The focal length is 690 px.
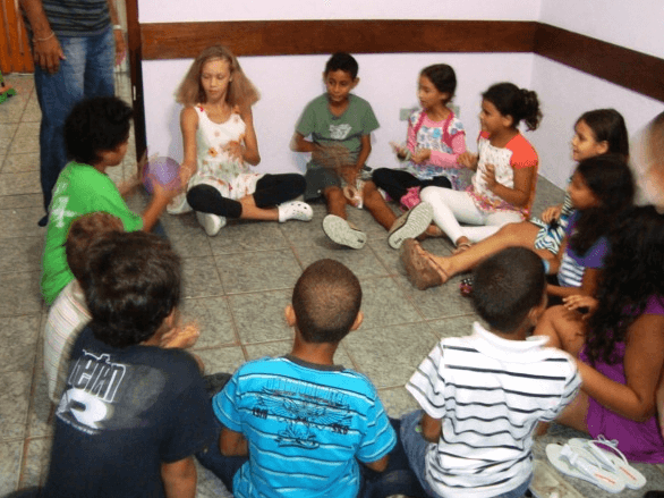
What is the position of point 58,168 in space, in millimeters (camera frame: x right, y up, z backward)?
(-1179, 347, -2995)

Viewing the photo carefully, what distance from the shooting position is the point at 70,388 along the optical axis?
120 cm

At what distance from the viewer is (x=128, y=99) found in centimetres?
548

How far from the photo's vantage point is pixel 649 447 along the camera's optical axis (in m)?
1.94

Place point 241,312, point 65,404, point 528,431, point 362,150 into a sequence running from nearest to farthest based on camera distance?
point 65,404, point 528,431, point 241,312, point 362,150

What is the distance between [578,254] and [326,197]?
1442 millimetres

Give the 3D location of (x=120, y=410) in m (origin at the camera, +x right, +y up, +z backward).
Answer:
(-0.35, -0.27, -1.17)

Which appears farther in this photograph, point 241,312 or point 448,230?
point 448,230

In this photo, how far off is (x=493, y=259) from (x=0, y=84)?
5.21 meters

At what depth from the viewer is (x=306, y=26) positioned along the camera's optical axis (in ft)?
11.6

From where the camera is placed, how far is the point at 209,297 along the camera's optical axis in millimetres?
2658

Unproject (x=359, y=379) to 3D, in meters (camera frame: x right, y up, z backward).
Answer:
(0.06, -0.26, -1.37)

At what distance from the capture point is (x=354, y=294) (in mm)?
1402

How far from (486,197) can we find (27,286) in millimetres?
1987

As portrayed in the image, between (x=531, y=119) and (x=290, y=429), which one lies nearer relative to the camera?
(x=290, y=429)

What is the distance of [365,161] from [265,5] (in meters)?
0.95

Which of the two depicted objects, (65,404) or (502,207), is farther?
(502,207)

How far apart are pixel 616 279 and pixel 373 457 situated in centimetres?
89

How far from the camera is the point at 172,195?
2.87 metres

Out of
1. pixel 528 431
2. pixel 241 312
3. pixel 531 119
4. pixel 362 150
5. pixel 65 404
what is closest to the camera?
pixel 65 404

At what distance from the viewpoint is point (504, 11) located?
12.7 ft

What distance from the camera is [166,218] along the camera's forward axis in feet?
11.0

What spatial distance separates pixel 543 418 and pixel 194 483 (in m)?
0.75
